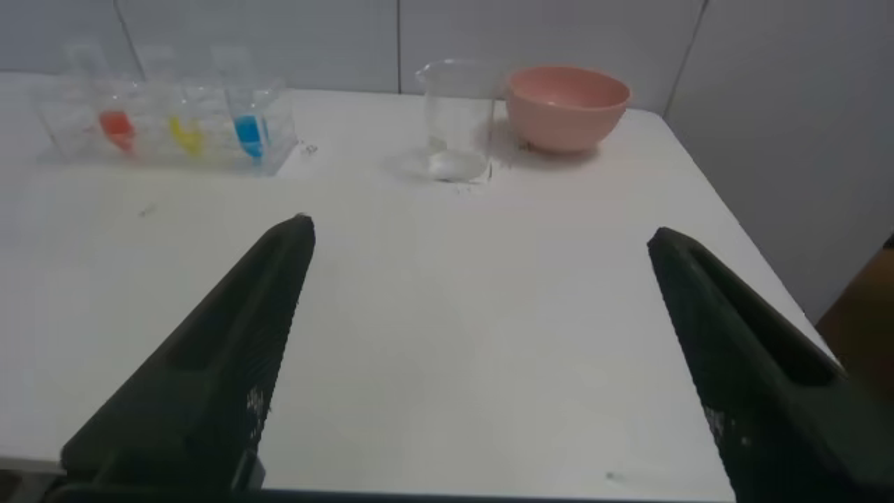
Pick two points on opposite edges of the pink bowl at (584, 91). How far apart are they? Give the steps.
Physical size ~ 12.7 cm
Edge pixels: (507, 109), (625, 109)
Size in pixels = 625 - 507 = 118 px
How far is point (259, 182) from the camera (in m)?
0.482
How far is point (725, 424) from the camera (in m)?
0.088
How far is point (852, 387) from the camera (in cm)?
7.4
